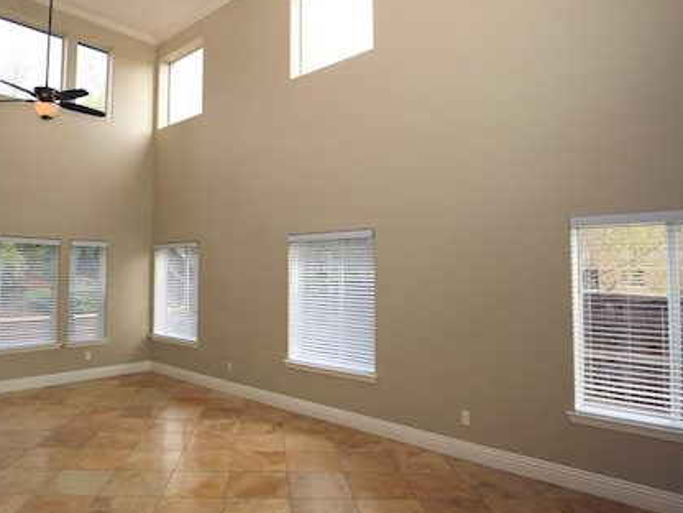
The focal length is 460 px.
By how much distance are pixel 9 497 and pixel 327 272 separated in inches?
136

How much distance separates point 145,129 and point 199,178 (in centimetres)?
158

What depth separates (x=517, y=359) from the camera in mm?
3930

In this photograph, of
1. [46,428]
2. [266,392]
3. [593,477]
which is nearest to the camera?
[593,477]

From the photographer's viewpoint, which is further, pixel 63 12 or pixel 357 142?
pixel 63 12

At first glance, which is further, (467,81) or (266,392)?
(266,392)

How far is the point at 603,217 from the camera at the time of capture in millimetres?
3604

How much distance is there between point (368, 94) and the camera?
4748 mm

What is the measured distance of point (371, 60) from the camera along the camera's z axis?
4736 millimetres

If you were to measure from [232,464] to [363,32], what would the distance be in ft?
14.7

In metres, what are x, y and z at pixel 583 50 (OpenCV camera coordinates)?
(1.77, -1.55, 3.68)

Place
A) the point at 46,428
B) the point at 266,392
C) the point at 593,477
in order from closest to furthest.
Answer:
the point at 593,477, the point at 46,428, the point at 266,392

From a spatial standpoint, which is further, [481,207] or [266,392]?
[266,392]

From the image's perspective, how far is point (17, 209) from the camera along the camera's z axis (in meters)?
5.53

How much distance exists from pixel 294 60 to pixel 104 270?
414 cm

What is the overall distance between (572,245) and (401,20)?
8.64 feet

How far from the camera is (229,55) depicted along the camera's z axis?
19.8 ft

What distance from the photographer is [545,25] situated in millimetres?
3825

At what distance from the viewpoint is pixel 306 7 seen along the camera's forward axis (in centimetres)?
553

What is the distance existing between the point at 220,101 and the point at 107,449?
178 inches

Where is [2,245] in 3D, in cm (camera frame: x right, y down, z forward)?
(-450, -14, 544)

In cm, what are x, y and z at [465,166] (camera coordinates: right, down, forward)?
(105, -79, 419)

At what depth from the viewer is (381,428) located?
15.2ft
